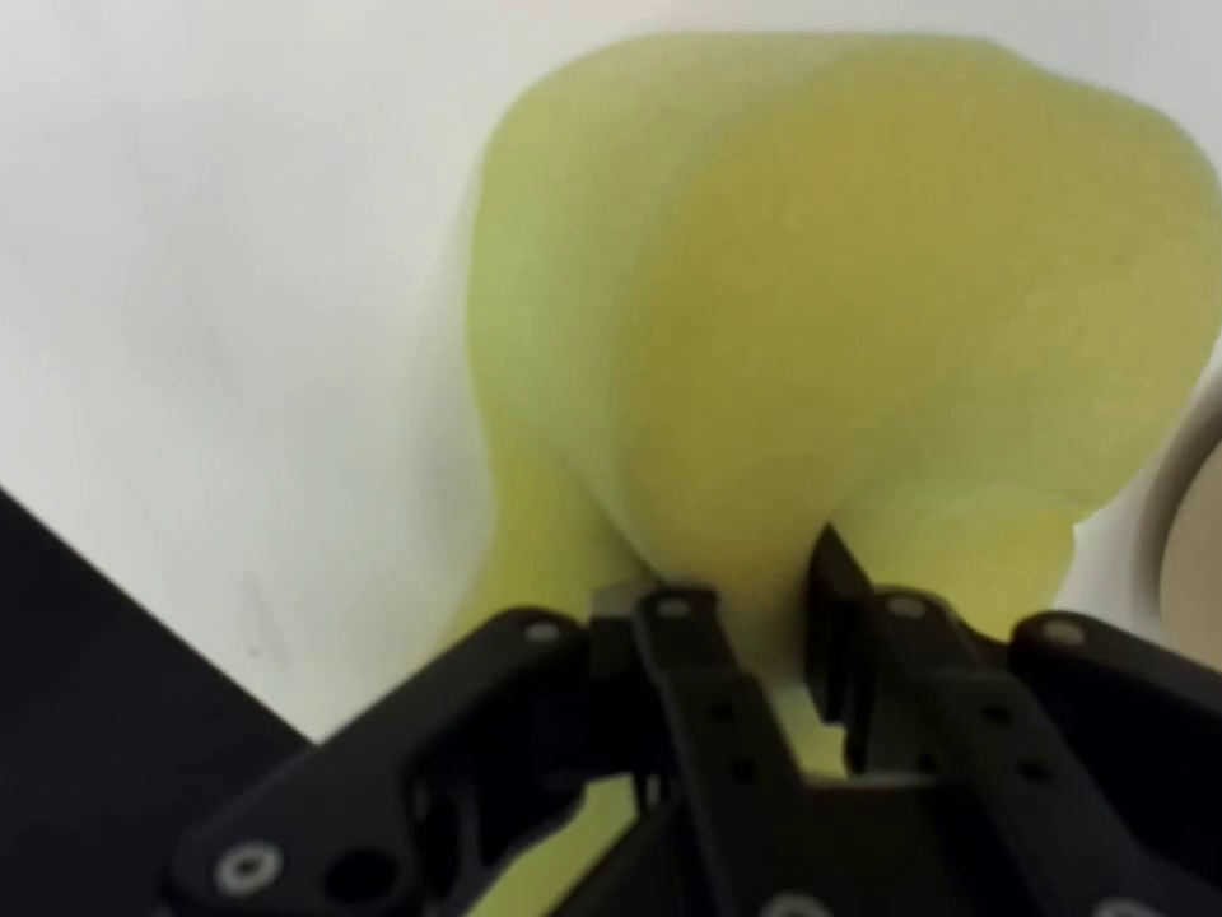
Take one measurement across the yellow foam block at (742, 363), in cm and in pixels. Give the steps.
Actual span ≈ 12.5 cm
Edge pixels: (469, 355), (1196, 378)
Span in the image = √((1196 − 469)² + (378 − 355)²) = 727 px
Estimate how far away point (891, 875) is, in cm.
8.3
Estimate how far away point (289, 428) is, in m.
0.18
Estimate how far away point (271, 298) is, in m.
0.17
